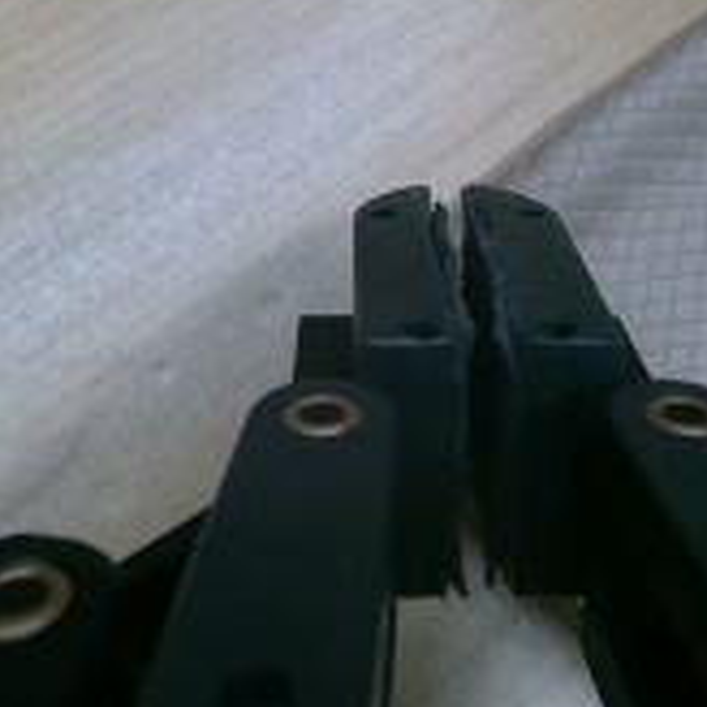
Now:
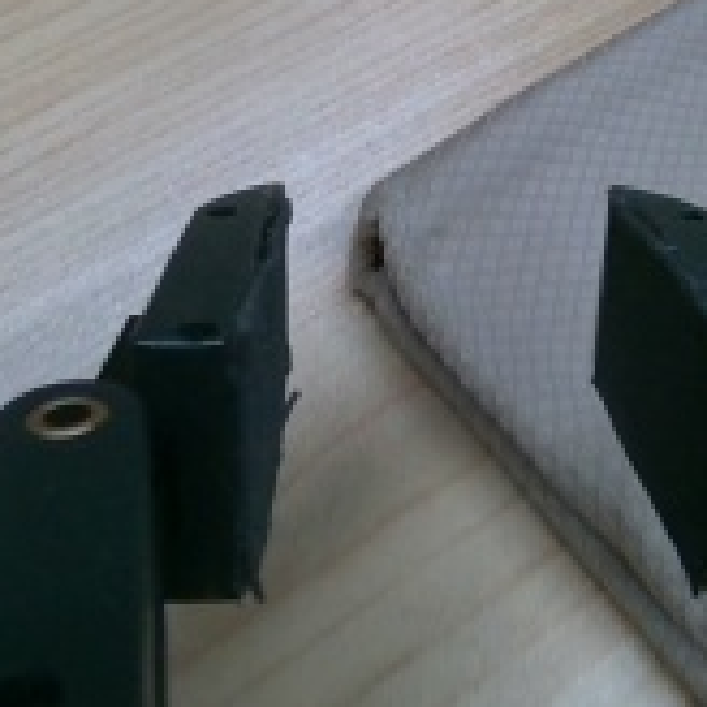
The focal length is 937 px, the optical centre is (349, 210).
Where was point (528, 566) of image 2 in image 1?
[501, 623]
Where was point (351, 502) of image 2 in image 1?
hidden
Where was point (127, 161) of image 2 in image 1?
out of view
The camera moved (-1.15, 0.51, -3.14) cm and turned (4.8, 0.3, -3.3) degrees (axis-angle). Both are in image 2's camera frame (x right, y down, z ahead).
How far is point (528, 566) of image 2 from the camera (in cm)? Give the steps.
In image 1: (501, 623)
Lens distortion: small
Corrected for the turn = (501, 623) rotated by (-4.8, -0.3, 3.3) degrees = (475, 729)
Shift in y = 729 - 566 = 163 px
Pixels from centre = 729 - 210 = 519 px
Depth = (focal length * move down - pixels from centre * move ahead) / shift = (937 * 0.51 - 519 * (-3.14)) / 163 = (477.87 - (-1629.66)) / 163 = 2107.53 / 163 = 12.9 cm
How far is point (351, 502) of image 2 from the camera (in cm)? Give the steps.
In image 1: hidden, so can't triangulate
Estimated depth ≈ 12.8 cm
